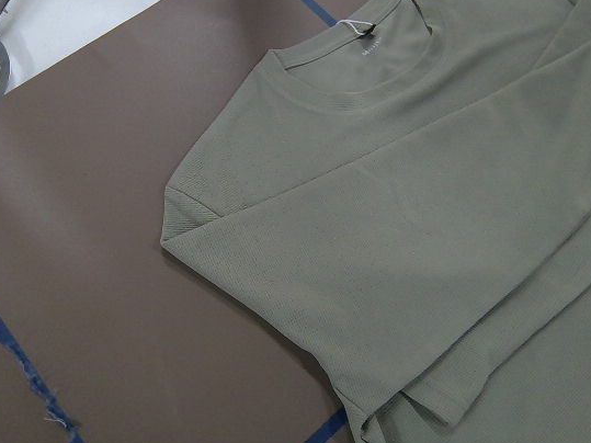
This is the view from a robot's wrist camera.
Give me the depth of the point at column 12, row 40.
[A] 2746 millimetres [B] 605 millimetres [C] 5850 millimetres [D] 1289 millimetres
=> B
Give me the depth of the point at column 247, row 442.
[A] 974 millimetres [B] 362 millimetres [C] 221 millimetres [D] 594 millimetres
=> B
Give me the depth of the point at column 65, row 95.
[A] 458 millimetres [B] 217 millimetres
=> A
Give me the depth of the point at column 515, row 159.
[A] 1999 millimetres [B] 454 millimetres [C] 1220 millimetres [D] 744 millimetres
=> B
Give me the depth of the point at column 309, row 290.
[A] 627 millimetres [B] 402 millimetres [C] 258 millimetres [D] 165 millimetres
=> B
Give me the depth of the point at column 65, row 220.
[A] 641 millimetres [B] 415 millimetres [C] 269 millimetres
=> B
